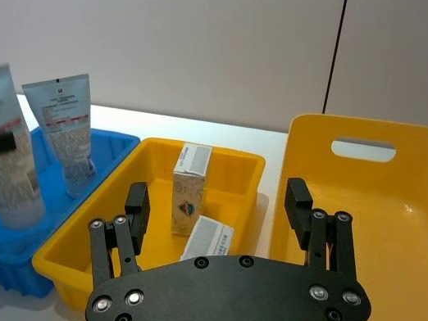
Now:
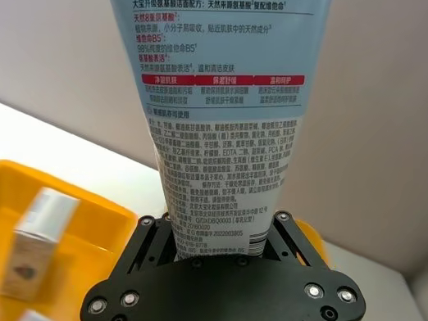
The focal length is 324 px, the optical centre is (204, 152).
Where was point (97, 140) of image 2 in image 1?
[211, 118]
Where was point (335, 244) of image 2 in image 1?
out of view
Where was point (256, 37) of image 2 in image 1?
out of view
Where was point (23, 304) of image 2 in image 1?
hidden
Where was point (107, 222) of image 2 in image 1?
[238, 170]
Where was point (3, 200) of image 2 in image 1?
[154, 172]
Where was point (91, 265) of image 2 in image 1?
[235, 209]
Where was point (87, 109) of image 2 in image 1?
[196, 92]
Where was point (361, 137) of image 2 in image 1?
out of view
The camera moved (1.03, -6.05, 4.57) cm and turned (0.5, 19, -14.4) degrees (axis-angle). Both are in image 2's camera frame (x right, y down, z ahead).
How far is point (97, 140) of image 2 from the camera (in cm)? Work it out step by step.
Match in image 1: (211, 118)
Lens distortion: small
Corrected for the turn = (211, 118) rotated by (-0.5, -19, 14.4) degrees = (110, 108)
Shift in y = 108 − 140 = -32 px
Pixels from centre = 108 − 152 = -44 px
Depth = (focal length × move down − pixels from centre × move ahead) / shift = (324 × (-6.05) − (-44) × 4.57) / (-32) = (-1960.2 − (-201.08)) / (-32) = -1759.12 / (-32) = 55.0 cm
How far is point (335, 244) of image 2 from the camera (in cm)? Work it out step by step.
Match in image 1: out of view, so can't triangulate
Depth by eye ≈ 57.4 cm
